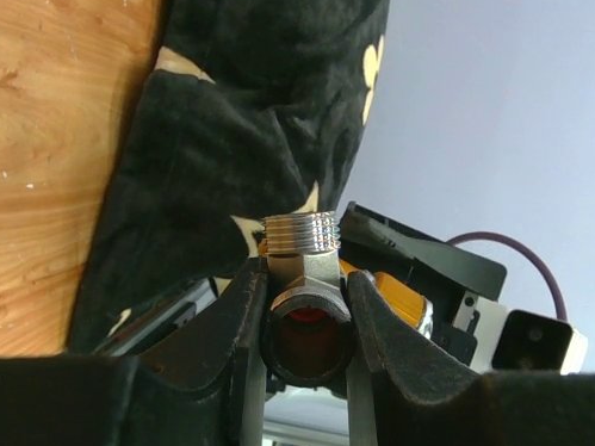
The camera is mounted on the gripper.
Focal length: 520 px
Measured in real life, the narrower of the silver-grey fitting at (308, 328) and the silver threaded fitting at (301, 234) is the silver threaded fitting.
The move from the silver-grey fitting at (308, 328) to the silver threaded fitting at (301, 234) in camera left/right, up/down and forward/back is 0 centimetres to the left, 2 centimetres up and 1 centimetre forward.
